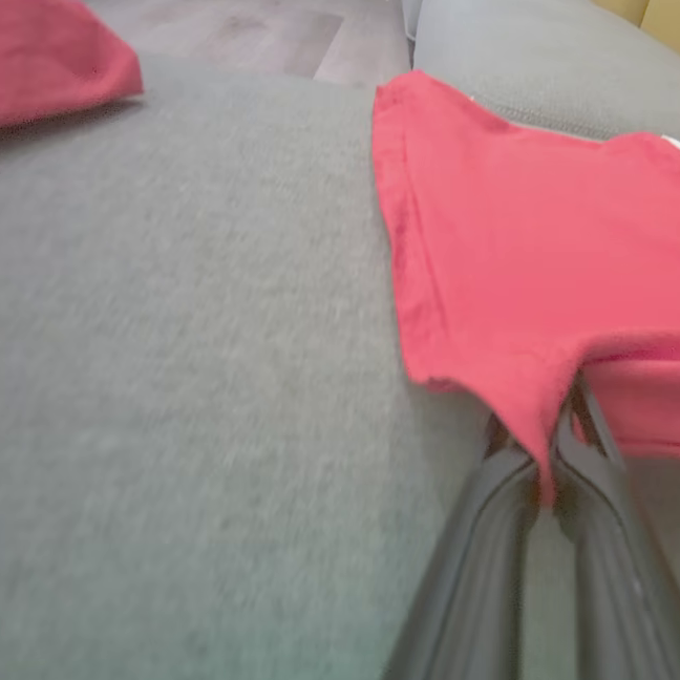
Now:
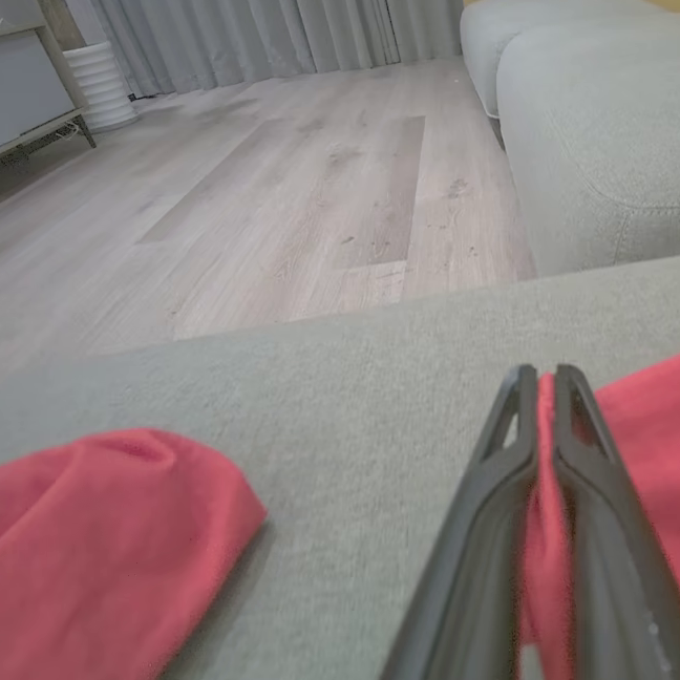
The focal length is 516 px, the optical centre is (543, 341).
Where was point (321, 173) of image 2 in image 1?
[216, 29]
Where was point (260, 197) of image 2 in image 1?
[140, 29]
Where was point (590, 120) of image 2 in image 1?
[482, 38]
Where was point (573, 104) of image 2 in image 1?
[474, 25]
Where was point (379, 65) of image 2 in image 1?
out of view
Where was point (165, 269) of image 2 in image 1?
hidden
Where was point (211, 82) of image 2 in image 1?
out of view
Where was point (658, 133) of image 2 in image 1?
[529, 61]
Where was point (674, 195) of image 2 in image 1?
[522, 103]
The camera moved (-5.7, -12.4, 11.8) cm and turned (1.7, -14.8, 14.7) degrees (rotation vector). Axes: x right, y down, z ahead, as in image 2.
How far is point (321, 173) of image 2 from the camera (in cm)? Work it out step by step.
In image 1: (216, 29)
Lens distortion: too large to triangulate
Depth by eye: about 158.0 cm
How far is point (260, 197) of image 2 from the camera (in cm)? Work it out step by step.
In image 1: (140, 29)
Lens distortion: too large to triangulate
Depth by eye: about 146.1 cm
